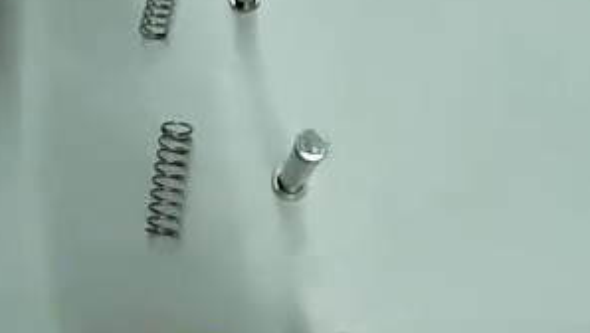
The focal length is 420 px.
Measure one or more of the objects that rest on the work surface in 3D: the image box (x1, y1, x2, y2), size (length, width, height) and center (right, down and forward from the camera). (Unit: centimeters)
silver metal pin: [273, 129, 329, 200]; [1.3, 1.2, 5.9]; [0.1, 0.2, 17.0] cm

